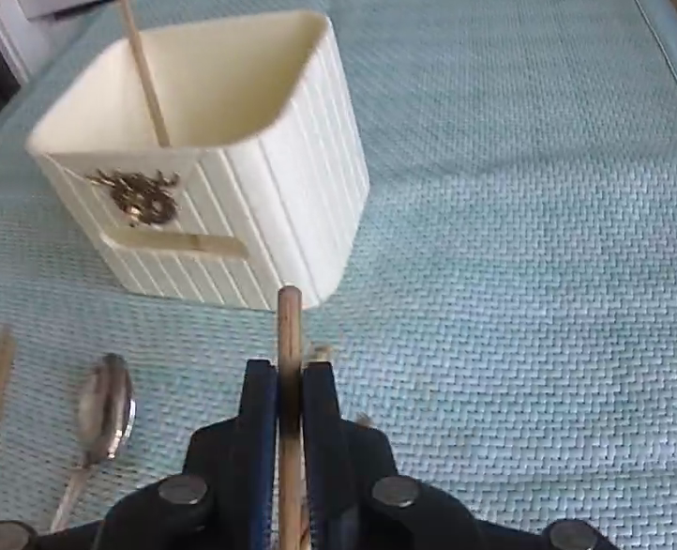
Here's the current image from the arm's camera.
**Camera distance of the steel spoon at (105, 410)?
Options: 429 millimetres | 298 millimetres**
298 millimetres

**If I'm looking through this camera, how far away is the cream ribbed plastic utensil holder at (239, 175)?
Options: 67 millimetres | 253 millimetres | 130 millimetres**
253 millimetres

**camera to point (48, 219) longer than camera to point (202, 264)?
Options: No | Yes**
Yes

